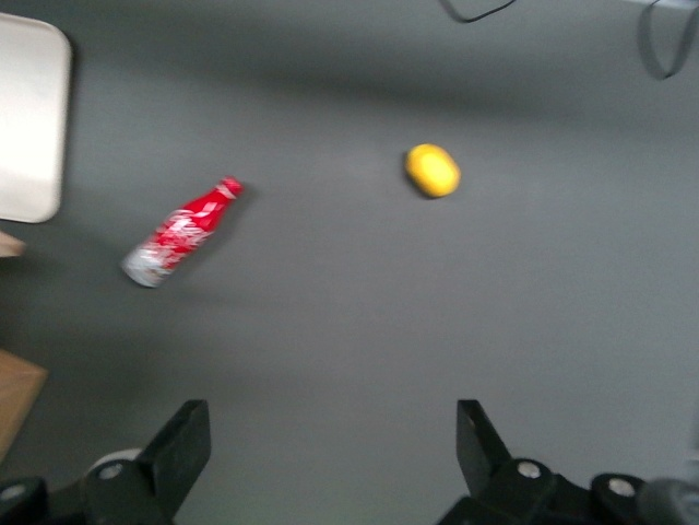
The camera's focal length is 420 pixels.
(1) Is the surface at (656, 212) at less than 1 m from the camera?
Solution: Yep
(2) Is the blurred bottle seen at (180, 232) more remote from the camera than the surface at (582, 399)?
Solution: Nope
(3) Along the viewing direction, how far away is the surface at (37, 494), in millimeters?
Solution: 93 mm
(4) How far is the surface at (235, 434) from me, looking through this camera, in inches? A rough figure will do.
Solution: 25 in
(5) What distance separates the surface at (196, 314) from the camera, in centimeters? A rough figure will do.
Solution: 62 cm
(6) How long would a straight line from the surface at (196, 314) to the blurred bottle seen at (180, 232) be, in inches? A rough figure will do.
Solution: 5 in
